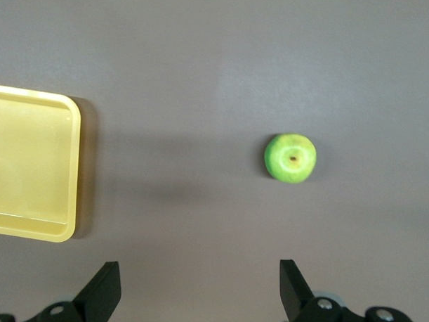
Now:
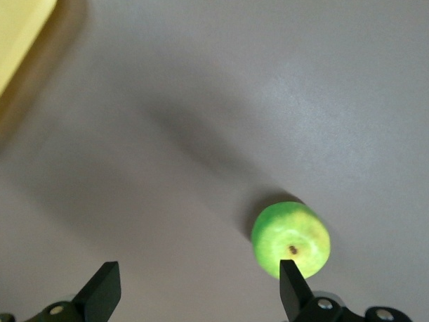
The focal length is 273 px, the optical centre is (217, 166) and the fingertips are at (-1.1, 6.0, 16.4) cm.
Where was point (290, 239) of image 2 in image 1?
[286, 153]
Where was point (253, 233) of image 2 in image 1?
[266, 166]
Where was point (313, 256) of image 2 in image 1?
[306, 154]
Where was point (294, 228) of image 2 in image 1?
[285, 146]
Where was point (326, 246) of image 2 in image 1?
[311, 145]
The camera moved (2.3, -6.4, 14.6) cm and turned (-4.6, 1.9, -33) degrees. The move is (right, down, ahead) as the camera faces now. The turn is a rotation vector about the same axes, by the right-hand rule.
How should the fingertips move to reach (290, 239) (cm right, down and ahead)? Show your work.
Match in image 1: (286, 153)
Lens distortion: small
Corrected for the turn = (286, 153) rotated by (4.6, -1.9, 33) degrees = (279, 169)
Shift in y = 169 - 239 = -70 px
Pixels from centre = 169 - 166 = 3 px
Depth = (focal length * move down - pixels from centre * move ahead) / shift = (273 * (-6.4) - 3 * 14.6) / (-70) = (-1747.2 - 43.8) / (-70) = -1791 / (-70) = 25.6 cm
Right of the camera = (x - centre x) * depth / focal length = (290 - 217) * 25.6 / 273 = 6.8 cm
Down from the camera = (y - centre y) * depth / focal length = (239 - 166) * 25.6 / 273 = 6.8 cm
Offset = (right, down, depth) - fingertips = (6.8, 6.8, 25.6) - (-1.1, 6.0, 16.4) = (7.9, 0.8, 9.2) cm
Between the fingers? no
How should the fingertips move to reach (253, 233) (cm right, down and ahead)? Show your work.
Match in image 1: (266, 166)
Lens distortion: small
Corrected for the turn = (266, 166) rotated by (4.6, -1.9, 33) degrees = (255, 169)
Shift in y = 169 - 233 = -64 px
Pixels from centre = 169 - 166 = 3 px
Depth = (focal length * move down - pixels from centre * move ahead) / shift = (273 * (-6.4) - 3 * 14.6) / (-64) = (-1747.2 - 43.8) / (-64) = -1791 / (-64) = 28.0 cm
Right of the camera = (x - centre x) * depth / focal length = (253 - 217) * 28.0 / 273 = 3.7 cm
Down from the camera = (y - centre y) * depth / focal length = (233 - 166) * 28.0 / 273 = 6.9 cm
Offset = (right, down, depth) - fingertips = (3.7, 6.9, 28.0) - (-1.1, 6.0, 16.4) = (4.8, 0.9, 11.6) cm
Between the fingers? no
